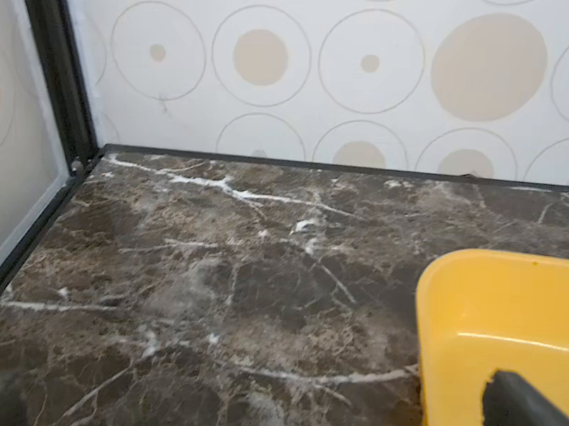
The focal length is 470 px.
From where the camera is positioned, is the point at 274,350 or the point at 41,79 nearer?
the point at 274,350

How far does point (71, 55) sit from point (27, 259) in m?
0.203

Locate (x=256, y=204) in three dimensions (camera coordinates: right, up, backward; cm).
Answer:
(-2.8, 0.9, -45.2)

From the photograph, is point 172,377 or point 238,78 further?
point 238,78

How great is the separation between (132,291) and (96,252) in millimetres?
55

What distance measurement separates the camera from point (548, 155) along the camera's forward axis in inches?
19.93

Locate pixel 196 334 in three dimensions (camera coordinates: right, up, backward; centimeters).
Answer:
(-6.3, -7.7, -34.7)

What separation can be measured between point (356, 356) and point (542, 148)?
31.0cm

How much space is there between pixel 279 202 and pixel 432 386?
23.5cm

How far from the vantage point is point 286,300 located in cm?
37.2

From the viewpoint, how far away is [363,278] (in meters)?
0.391

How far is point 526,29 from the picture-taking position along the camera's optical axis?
1.420 feet

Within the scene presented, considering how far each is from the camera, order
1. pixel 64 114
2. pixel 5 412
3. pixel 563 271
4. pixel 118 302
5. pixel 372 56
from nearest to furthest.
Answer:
pixel 5 412 → pixel 563 271 → pixel 118 302 → pixel 372 56 → pixel 64 114

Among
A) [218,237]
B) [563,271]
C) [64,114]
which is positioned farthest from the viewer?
[64,114]

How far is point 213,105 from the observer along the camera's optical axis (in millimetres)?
510

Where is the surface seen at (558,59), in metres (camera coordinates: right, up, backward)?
(0.257, 0.138, -0.447)

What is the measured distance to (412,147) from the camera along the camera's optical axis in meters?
0.517

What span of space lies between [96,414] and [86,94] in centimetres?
33.1

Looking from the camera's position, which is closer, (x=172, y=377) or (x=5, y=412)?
(x=5, y=412)

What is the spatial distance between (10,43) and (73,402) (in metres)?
0.314

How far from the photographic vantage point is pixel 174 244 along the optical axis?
409 mm

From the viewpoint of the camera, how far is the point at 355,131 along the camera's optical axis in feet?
1.679

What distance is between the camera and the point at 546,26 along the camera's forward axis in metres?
0.429
